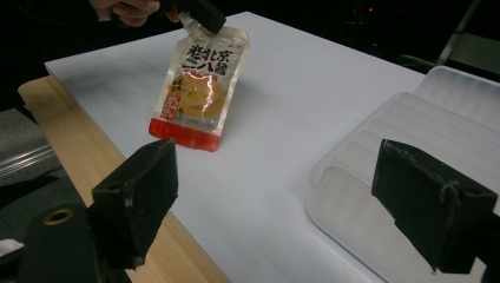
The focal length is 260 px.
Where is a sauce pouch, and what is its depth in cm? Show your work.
Pixel: (188, 119)
Edges: (181, 144), (214, 34)
Size in pixels = √((214 − 181)² + (144 − 34)²) = 115 px
Real size ≈ 14.7 cm
Distance from the camera = focal length × real size ÷ size in pixels = 260 × 14.7 ÷ 115 = 33.2 cm
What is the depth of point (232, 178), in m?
0.281
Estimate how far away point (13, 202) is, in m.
0.333
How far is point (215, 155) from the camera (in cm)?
30.7
